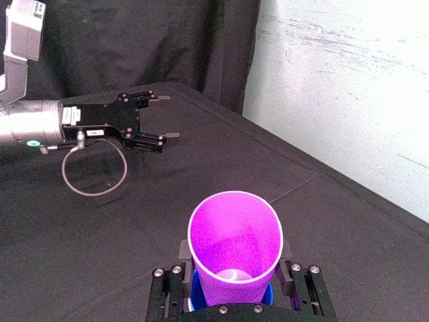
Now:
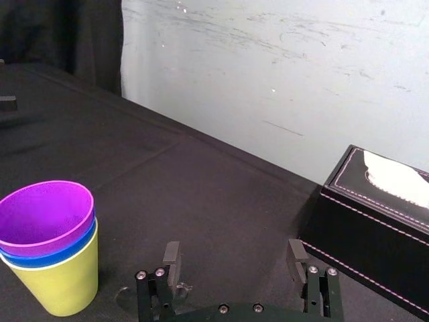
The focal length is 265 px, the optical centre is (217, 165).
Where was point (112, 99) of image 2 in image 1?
[239, 121]
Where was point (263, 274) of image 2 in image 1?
out of view
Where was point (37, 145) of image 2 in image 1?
[181, 169]
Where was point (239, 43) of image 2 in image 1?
[382, 67]
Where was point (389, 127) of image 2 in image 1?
out of view
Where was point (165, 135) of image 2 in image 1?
[295, 169]
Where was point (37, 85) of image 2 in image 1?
[177, 105]
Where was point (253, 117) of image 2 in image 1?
[385, 149]
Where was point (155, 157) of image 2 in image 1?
[288, 195]
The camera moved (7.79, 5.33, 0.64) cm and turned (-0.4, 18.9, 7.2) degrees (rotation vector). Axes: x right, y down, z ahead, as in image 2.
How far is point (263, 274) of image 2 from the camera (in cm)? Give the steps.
Same point in image 1: out of view, so can't triangulate
Estimated depth ≈ 28.4 cm
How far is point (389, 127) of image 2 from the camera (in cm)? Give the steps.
Same point in image 1: out of view, so can't triangulate
Estimated depth ≈ 56.3 cm
